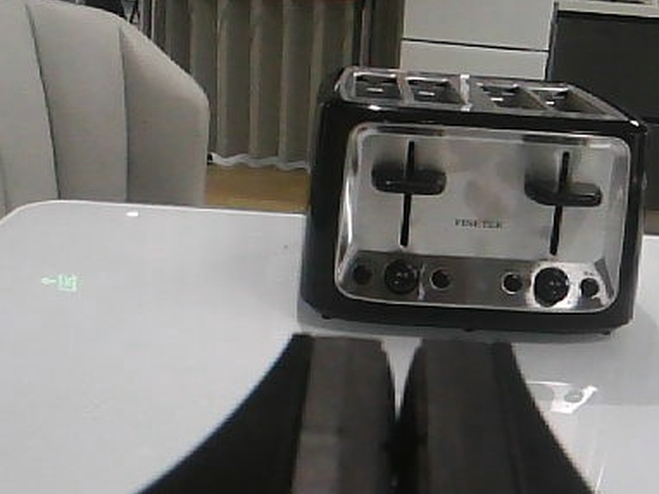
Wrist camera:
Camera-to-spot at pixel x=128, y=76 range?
64 inches
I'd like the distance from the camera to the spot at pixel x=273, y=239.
34 inches
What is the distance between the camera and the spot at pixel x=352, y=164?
25 inches
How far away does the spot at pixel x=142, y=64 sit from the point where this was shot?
65 inches
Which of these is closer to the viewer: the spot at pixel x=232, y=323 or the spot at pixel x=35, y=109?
the spot at pixel x=232, y=323
